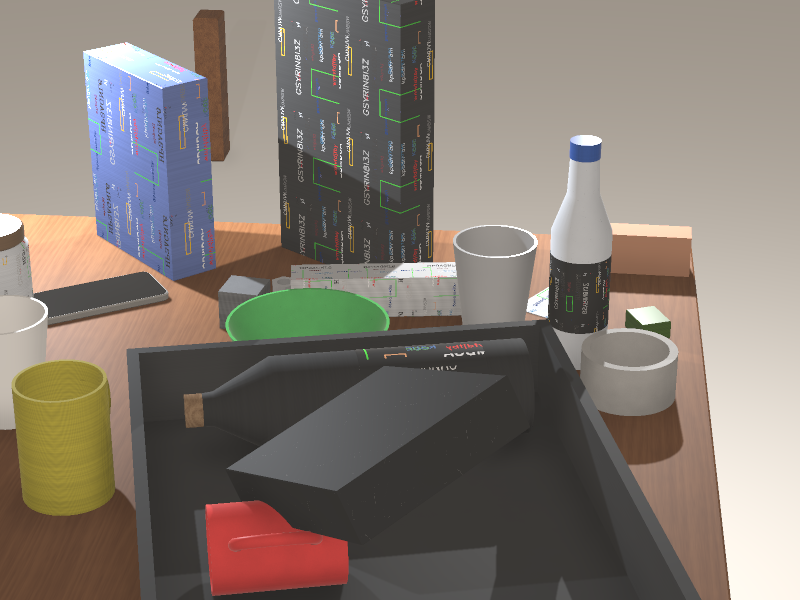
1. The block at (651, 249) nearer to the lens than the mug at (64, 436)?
No
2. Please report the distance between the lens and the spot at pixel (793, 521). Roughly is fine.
2.9 meters
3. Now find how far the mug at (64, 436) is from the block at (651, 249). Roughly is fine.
0.8 meters
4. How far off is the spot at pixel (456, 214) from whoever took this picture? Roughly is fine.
4.1 meters
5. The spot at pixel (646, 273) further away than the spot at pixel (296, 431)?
Yes
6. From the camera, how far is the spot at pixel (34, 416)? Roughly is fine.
1.5 meters
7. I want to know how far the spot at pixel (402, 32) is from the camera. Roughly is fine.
1.9 meters
